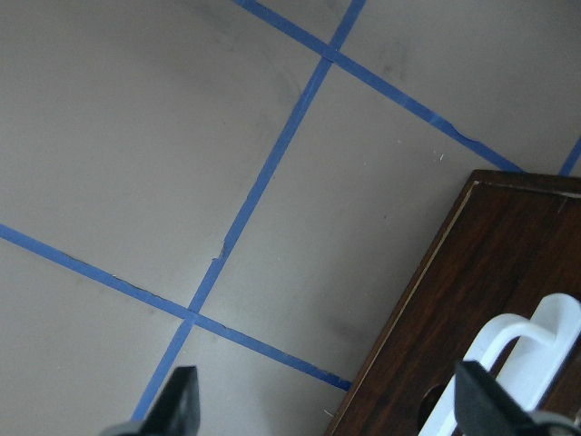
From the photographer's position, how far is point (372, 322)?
38.0 centimetres

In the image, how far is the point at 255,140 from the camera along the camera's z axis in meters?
0.34

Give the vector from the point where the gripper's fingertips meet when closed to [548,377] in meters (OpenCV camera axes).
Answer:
(0.113, 0.020, 0.045)

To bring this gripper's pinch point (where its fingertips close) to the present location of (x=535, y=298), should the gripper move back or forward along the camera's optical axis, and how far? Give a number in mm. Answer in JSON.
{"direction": "forward", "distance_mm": 84}

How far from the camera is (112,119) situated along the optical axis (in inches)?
12.64

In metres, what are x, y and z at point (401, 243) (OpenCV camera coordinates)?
(0.094, 0.025, 0.371)

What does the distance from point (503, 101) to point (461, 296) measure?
0.584 ft

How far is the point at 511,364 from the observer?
0.735 ft

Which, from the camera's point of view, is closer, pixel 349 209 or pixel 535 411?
pixel 535 411

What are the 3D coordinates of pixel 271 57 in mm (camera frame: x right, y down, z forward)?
(-19, -124, 330)

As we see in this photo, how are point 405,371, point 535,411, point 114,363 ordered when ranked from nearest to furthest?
1. point 535,411
2. point 405,371
3. point 114,363

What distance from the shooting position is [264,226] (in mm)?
351

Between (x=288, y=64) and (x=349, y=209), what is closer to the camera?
(x=288, y=64)

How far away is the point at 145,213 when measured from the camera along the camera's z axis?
33.6cm

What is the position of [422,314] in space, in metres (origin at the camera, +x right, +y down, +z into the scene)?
(0.102, 0.080, 0.336)

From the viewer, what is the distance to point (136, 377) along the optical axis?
358mm

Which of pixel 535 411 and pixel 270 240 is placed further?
pixel 270 240

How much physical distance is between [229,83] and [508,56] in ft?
0.78

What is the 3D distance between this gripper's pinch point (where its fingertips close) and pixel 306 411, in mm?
256

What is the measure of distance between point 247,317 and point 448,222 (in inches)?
7.60

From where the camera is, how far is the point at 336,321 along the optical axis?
375 millimetres

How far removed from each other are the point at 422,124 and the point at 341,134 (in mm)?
70

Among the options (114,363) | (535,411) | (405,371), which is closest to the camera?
(535,411)

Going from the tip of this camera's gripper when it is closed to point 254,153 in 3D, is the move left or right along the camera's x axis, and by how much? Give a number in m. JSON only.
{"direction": "left", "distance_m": 0.044}

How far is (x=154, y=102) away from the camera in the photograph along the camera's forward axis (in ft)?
1.06
